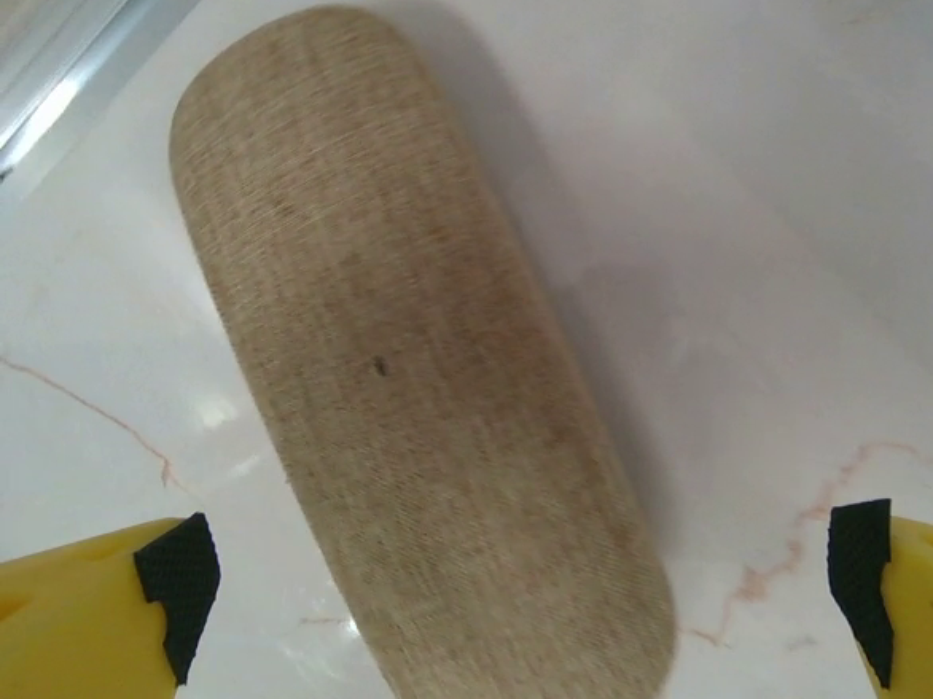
**Question:** Is the tan woven oblong case @ [414, 365] at a distance of less than 2 centimetres from the tips of the gripper fingers? Yes or no?
**Answer:** No

